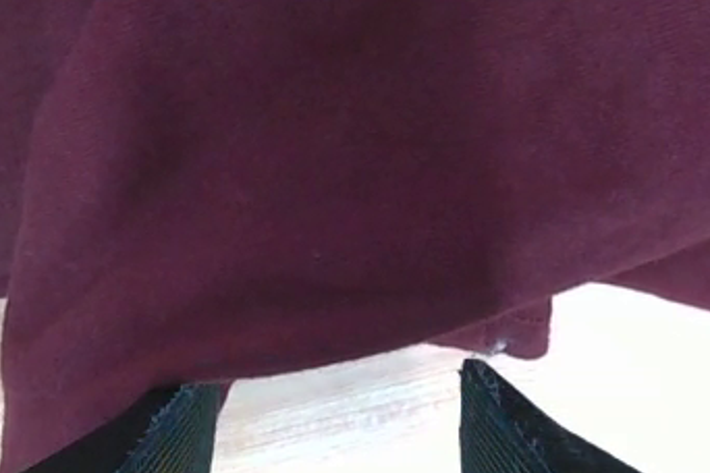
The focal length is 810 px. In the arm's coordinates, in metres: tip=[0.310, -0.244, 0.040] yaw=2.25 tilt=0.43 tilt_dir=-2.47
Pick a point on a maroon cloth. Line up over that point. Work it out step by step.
Maroon cloth: at (308, 69)
Spot straight below the gripper: (336, 359)
Gap right in the picture ≈ -0.005 m
Gap up in the picture ≈ 0.054 m
Picture right, in the arm's axes = (cos(yaw), sin(yaw)) = (cos(2.25), sin(2.25)) = (-0.628, 0.778)
Picture up, in the arm's axes = (-sin(yaw), cos(yaw)) = (-0.778, -0.628)
Move = gap right × picture right + gap up × picture up = -0.005 × (-0.628, 0.778) + 0.054 × (-0.778, -0.628) = (-0.039, -0.038) m
New position = tip + move = (0.310, -0.244) + (-0.039, -0.038) = (0.271, -0.282) m
Length of the move = √((-0.039)² + (-0.038)²) = 0.054 m
Already lined up (within 0.02 m)? 0.054 ≥ 0.02, so no
